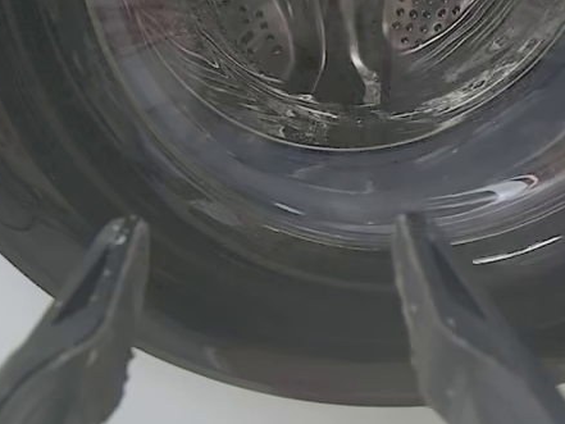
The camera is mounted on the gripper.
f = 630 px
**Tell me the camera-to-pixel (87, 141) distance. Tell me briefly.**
Measured from the camera, pixel (87, 141) is 32.3 cm away.

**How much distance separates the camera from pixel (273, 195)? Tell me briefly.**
The estimated depth of pixel (273, 195) from the camera is 37.9 cm.

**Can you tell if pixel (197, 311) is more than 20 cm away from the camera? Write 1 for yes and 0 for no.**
1

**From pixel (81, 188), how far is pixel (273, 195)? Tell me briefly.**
Measured in 3D, the distance from pixel (81, 188) to pixel (273, 195) is 11.1 cm.

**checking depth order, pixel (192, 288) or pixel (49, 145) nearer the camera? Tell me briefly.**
Of pixel (192, 288) and pixel (49, 145), the camera is closer to pixel (49, 145).

